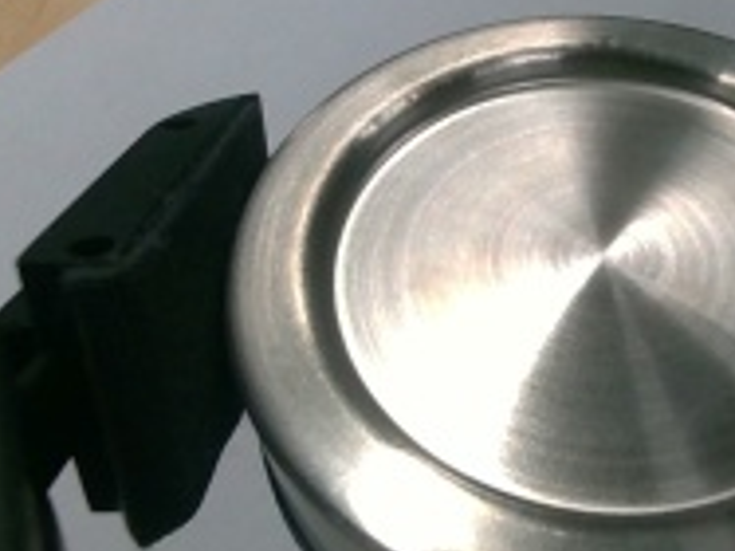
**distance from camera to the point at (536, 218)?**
0.089 m.

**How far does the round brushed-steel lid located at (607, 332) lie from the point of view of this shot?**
0.080 m.

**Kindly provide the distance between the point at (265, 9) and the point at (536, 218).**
0.355 m.

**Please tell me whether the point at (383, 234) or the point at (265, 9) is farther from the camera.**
The point at (265, 9).

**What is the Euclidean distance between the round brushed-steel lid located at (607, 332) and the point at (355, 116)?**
0.038 m.

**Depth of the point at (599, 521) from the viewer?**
0.068 m.

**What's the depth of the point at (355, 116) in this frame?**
0.098 m.

